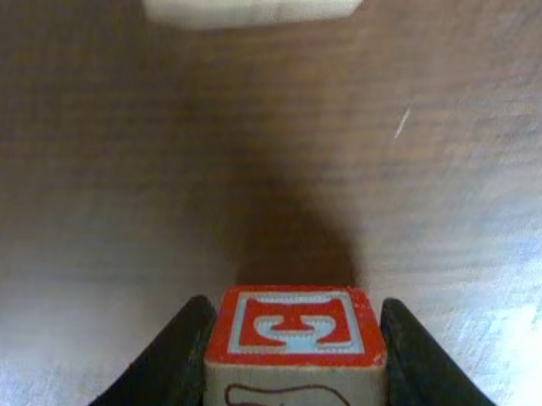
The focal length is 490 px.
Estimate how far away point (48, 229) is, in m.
0.102
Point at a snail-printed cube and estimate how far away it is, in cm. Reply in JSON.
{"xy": [296, 347], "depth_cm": 7.2}
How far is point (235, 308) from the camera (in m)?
0.085
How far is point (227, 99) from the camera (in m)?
0.095
